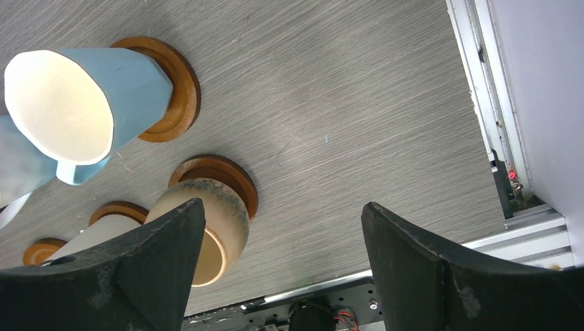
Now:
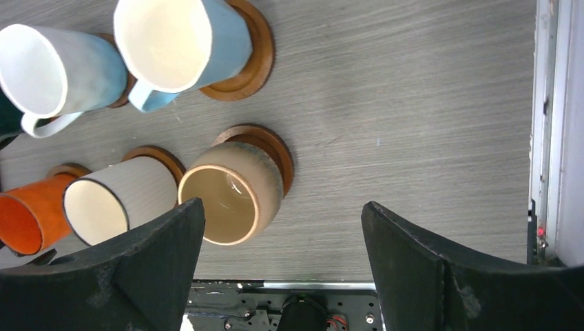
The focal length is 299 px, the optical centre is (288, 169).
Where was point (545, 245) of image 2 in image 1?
[519, 186]
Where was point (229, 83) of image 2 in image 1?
[163, 123]
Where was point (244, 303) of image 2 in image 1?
[252, 322]
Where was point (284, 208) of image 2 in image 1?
[259, 225]
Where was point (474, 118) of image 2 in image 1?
[411, 90]
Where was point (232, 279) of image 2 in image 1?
[234, 303]
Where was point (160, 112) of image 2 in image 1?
[109, 167]
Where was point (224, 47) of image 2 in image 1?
[130, 102]
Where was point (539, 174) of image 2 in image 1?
[494, 120]
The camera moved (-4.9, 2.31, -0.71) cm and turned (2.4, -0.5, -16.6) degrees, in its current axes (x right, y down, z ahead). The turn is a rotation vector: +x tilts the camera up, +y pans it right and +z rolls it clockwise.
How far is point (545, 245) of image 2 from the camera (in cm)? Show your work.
In image 1: (519, 186)
Lens distortion: small
Without the rotation = (519, 186) rotated by (-2.4, 0.5, 16.6) degrees = (508, 265)
Parallax in x = 508 - 545 = -37 px
Pixels from centre = 508 - 288 = 220 px
Depth = (focal length · move right - pixels from centre · move ahead) / parallax = (299 · (-4.9) - 220 · (-0.71)) / (-37) = (-1465.1 - (-156.2)) / (-37) = -1308.9 / (-37) = 35.4 cm
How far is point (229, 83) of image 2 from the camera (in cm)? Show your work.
In image 1: (163, 123)
Lens distortion: small
Without the rotation = (163, 123) rotated by (-2.4, 0.5, 16.6) degrees = (183, 103)
Parallax in x = 183 - 229 = -46 px
Pixels from centre = 183 - 288 = -105 px
Depth = (focal length · move right - pixels from centre · move ahead) / parallax = (299 · (-4.9) - (-105) · (-0.71)) / (-46) = (-1465.1 - 74.55) / (-46) = -1539.65 / (-46) = 33.5 cm
